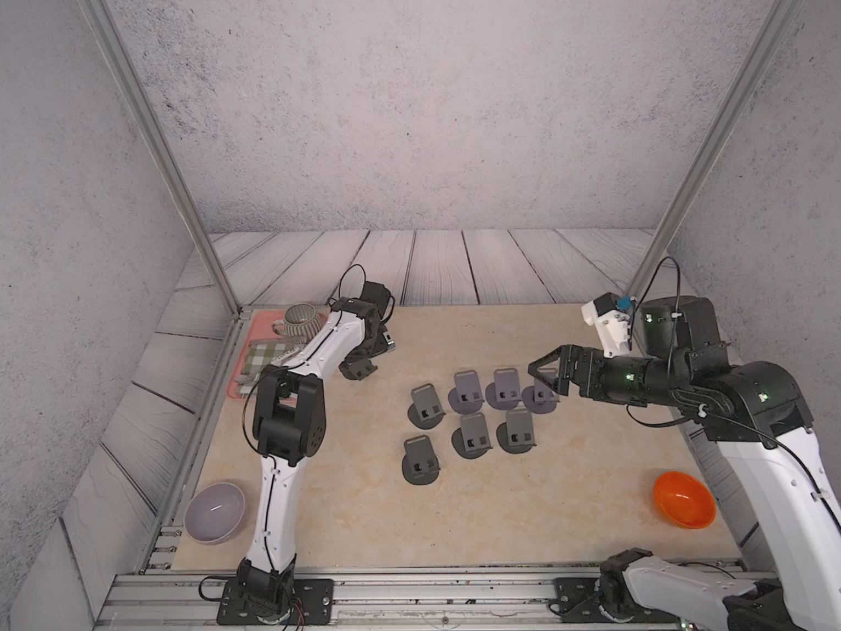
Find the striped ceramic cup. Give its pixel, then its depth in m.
(298, 320), 1.180 m
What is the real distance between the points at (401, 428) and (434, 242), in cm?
49.6
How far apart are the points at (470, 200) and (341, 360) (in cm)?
56.6
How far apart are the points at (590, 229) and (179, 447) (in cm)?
116.5
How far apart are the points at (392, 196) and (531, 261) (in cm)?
43.4
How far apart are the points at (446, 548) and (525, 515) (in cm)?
17.8
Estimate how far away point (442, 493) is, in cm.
88.0
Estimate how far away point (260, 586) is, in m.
0.643
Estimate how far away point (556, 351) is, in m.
0.555
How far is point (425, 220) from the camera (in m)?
1.066
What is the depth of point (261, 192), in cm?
99.6
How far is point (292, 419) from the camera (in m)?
0.604
